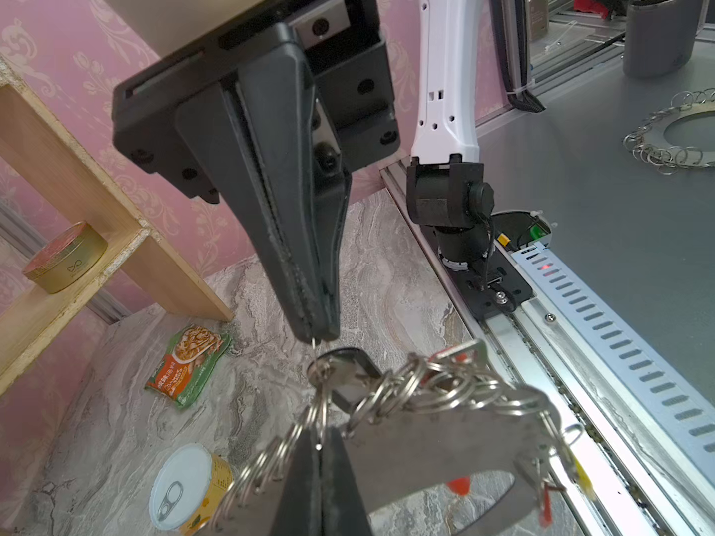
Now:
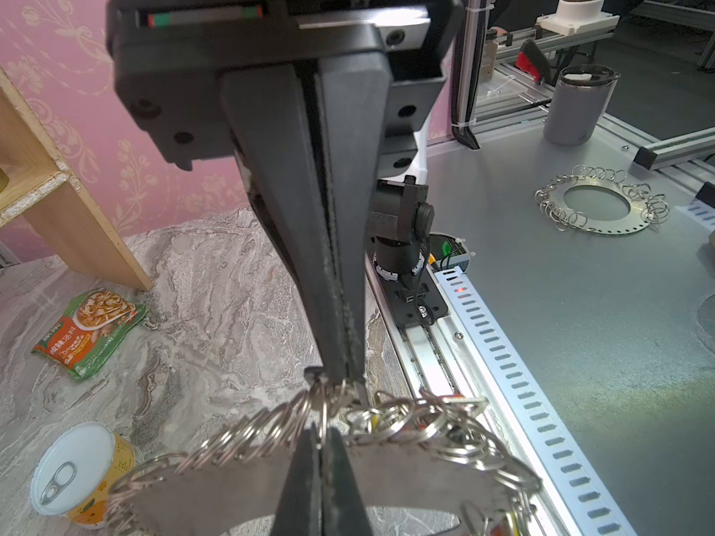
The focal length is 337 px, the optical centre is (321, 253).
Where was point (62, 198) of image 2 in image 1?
[150, 252]
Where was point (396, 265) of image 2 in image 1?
[463, 253]
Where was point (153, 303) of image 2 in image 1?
[235, 332]
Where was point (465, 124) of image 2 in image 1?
[522, 88]
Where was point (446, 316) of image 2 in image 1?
[531, 298]
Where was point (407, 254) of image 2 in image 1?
[473, 239]
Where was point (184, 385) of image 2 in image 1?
[269, 404]
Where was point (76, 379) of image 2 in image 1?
[180, 408]
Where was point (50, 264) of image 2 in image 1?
[152, 311]
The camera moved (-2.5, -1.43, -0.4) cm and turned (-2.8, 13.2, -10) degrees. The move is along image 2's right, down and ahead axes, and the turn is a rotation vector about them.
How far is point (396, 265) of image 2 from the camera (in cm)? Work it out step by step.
In image 1: (463, 253)
Lens distortion: small
With the camera's turn undone = (463, 253) rotated by (2.8, -13.2, 10) degrees = (378, 254)
Shift in x = 378 − 396 = -18 px
Pixels from centre = 378 − 321 = 57 px
Depth = (focal length × move right − pixels from centre × move ahead) / shift = (337 × (-2.5) − 57 × (-0.4)) / (-18) = (-842.5 − (-22.8)) / (-18) = -819.7 / (-18) = 45.5 cm
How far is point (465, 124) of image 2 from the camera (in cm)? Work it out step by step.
In image 1: (522, 88)
Lens distortion: small, but non-square pixels can throw off triangulation
Depth by eye ≈ 70.9 cm
